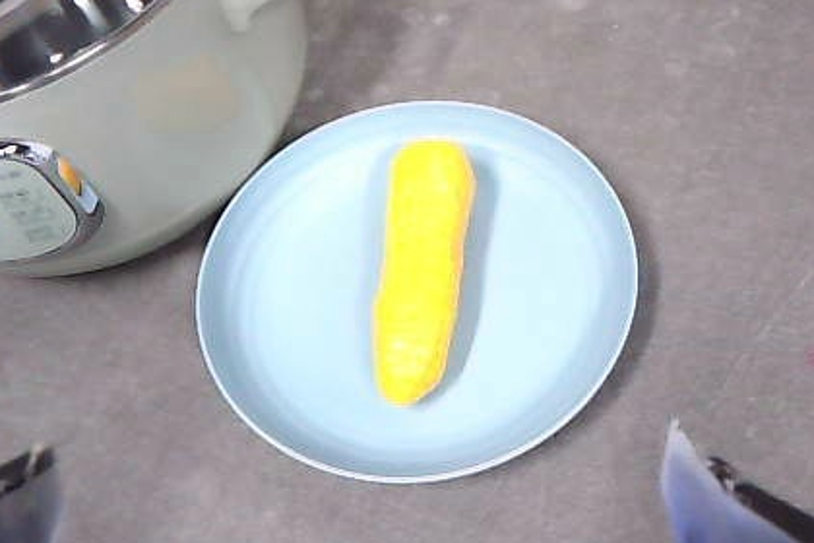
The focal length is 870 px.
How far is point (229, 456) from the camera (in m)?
0.389
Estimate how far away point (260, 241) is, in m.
0.431
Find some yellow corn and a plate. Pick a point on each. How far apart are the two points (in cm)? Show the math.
Yellow corn: pixel (429, 177), depth ≈ 39.5 cm
Plate: pixel (291, 256), depth ≈ 42.9 cm
Difference across the image ≈ 7.4 cm
Depth difference = 42.9 - 39.5 = 3.4 cm
Distance = sqrt(difference across the image^2 + depth difference^2) = sqrt(7.4^2 + 3.4^2) = 8.1 cm
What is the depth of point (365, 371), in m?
0.393
